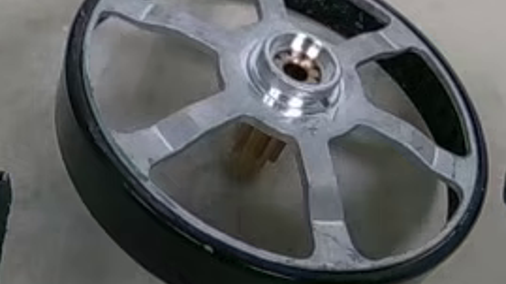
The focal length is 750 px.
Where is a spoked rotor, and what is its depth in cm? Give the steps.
Location: (271, 119)
Opposite edges: (65, 55), (474, 219)
Apparent size = √((474 − 65)² + (219 − 55)²) = 441 px
Real size ≈ 7.4 cm
Distance = focal length × real size / apparent size = 750 × 7.4 / 441 = 12.6 cm
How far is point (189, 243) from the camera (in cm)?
10.9
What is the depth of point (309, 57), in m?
0.14
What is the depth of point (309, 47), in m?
0.14
